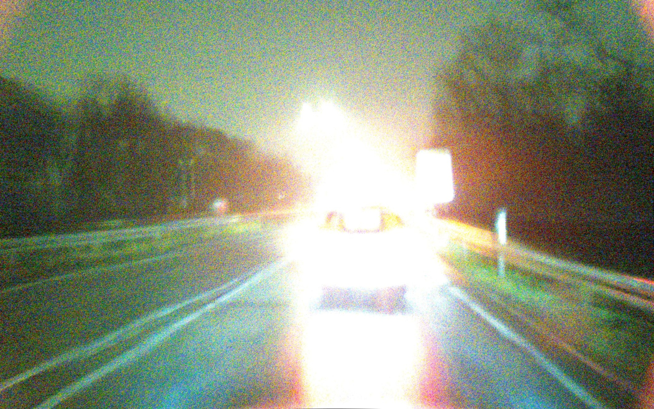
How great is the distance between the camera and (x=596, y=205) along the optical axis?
1861 centimetres

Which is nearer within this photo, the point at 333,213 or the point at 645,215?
the point at 333,213

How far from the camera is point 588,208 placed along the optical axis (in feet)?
55.0

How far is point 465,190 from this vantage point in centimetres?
3963

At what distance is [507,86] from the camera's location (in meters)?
39.3

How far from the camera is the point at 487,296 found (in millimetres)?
9291

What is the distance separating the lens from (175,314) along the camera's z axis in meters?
7.83

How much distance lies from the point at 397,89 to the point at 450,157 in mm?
6045

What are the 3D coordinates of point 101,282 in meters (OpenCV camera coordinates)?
(-4.66, 1.55, 11.10)

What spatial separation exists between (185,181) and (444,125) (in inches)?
1024

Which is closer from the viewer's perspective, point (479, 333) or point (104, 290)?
point (479, 333)

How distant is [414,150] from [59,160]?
2779 cm

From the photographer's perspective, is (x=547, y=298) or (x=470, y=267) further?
(x=470, y=267)

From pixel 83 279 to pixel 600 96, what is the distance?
35488 mm

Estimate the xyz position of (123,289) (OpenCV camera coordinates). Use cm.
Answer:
(-377, 153, 995)

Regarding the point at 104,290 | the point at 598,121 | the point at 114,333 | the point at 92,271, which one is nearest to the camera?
the point at 114,333

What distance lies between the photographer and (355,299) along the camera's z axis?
8042mm

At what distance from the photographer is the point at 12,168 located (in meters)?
35.1

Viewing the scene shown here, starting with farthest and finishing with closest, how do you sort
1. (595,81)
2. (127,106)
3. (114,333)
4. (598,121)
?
(127,106) > (595,81) > (598,121) > (114,333)

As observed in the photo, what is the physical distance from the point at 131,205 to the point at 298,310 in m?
42.1

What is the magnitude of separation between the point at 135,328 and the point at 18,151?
113 ft

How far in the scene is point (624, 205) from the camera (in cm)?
1342

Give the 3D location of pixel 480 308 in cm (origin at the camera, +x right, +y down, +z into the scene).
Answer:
(220, 152, 817)
